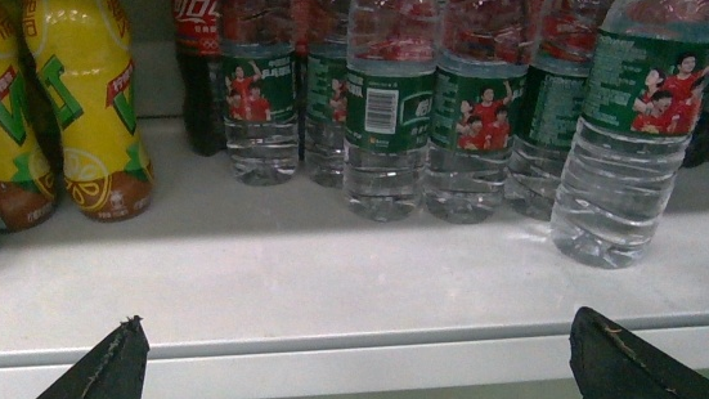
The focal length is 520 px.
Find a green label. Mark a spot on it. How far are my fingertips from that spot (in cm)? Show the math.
Where the fingertips would meet: at (353, 344), depth ≈ 10.0 cm
Green label: at (647, 84), depth ≈ 28.1 cm
Ahead = object depth − fingertip depth = 28.1 − 10.0 = 18.1 cm
Right of the fingertips ≈ 17.8 cm
Down from the fingertips ≈ -10.2 cm
Distance = √(ahead² + right² + down²) = √(18.1² + 17.8² + (-10.2)²) = 27.4 cm
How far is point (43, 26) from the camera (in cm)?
32.3
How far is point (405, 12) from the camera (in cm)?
32.9
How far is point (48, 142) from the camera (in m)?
0.402
